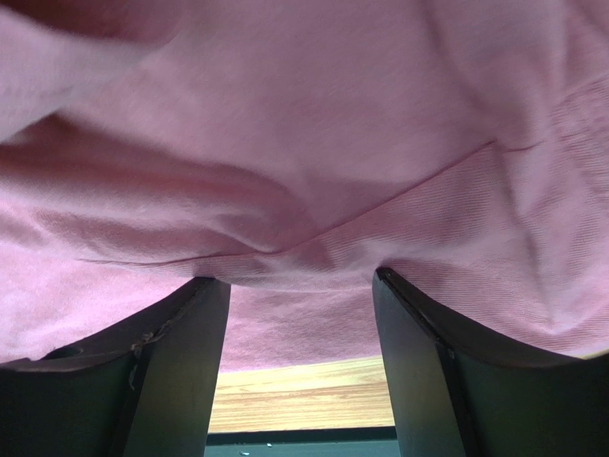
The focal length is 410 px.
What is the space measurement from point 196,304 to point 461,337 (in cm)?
6.5

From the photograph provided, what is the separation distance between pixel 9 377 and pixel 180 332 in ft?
0.17

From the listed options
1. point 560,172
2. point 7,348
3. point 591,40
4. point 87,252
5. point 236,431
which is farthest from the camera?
point 236,431

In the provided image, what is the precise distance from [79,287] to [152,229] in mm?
71

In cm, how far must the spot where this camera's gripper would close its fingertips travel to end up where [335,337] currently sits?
4.1

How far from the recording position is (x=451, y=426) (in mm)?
71

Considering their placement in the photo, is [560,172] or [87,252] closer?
[560,172]

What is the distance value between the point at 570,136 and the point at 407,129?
1.56 inches

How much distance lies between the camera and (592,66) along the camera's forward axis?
0.09 m

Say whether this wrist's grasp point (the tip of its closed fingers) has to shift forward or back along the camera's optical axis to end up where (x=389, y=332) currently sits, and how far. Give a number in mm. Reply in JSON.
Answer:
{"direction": "back", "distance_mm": 28}

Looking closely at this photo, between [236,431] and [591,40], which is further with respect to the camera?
[236,431]

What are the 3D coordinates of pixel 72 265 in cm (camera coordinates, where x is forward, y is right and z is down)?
(16.6, -9.5, 1.5)

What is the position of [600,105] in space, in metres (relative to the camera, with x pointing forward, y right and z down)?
(0.094, 0.068, -0.028)

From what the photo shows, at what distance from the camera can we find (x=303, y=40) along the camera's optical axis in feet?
0.29

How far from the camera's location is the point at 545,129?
99 millimetres

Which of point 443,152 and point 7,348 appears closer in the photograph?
point 443,152

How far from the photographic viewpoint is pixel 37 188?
0.11m

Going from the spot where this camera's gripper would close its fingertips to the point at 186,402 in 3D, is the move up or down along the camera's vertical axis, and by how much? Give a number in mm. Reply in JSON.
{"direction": "down", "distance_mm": 25}

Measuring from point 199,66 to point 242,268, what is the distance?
0.07m

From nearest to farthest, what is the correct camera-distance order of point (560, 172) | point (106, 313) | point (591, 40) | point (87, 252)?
1. point (591, 40)
2. point (560, 172)
3. point (87, 252)
4. point (106, 313)

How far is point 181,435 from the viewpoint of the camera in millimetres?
93

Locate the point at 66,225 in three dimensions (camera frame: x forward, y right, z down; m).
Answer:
(0.129, -0.076, -0.001)

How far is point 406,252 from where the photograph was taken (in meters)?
0.13

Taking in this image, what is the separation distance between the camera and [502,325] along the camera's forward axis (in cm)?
15.0

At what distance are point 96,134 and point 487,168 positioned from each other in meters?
0.10

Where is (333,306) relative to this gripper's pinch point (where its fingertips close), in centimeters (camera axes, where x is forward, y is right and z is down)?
(1.4, 1.4, 1.4)

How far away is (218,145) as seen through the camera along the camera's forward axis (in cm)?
11.0
